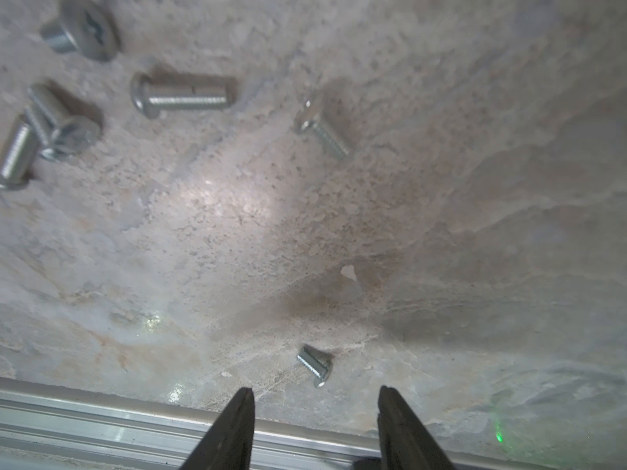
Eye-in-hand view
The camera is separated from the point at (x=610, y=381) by 107 mm.
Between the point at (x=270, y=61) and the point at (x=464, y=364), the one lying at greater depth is the point at (x=464, y=364).
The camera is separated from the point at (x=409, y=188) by 79 mm.
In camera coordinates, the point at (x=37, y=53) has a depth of 73 mm.
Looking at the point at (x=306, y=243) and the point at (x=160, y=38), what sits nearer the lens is the point at (x=160, y=38).
